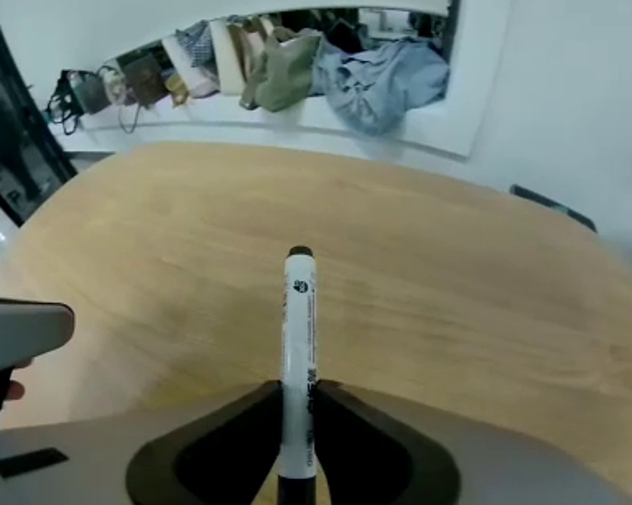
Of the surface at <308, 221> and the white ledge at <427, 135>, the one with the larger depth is the white ledge at <427, 135>.
